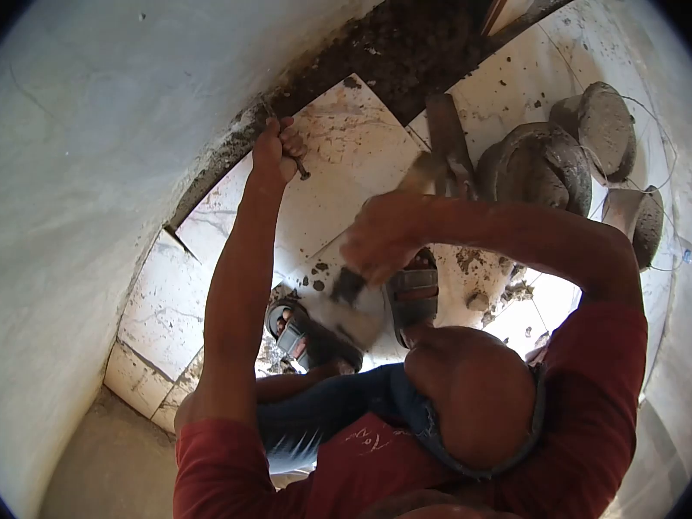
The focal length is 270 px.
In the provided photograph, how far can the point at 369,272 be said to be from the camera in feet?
1.128

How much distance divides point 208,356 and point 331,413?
212mm

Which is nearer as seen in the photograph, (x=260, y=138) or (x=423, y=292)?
(x=260, y=138)

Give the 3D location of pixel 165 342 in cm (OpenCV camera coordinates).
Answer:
(-54.6, 24.5, 64.1)

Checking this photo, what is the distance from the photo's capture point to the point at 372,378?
1.479 ft

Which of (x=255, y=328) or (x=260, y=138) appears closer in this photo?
(x=255, y=328)

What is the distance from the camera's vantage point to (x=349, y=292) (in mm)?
339

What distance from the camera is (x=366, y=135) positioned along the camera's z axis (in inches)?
17.46

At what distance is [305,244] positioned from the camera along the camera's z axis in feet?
1.704

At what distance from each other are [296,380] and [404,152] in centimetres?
44.0

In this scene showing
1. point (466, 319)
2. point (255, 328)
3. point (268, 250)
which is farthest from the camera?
point (466, 319)

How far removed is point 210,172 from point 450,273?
564 millimetres

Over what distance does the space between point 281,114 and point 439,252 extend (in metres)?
0.425

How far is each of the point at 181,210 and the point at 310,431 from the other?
0.514 m

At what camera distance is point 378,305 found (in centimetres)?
58.8

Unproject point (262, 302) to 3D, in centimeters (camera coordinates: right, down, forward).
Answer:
(-10.8, 5.5, 32.7)

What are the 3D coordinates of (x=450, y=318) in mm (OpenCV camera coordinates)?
(261, 144, 616)

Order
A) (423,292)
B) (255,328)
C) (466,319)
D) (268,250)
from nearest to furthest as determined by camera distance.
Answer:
(255,328)
(268,250)
(423,292)
(466,319)

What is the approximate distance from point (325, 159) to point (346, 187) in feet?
0.213

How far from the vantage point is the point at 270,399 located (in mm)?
318

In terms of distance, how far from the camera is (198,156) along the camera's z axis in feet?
1.245

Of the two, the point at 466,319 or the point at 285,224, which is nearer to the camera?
the point at 285,224

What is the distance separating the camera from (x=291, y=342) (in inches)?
22.29
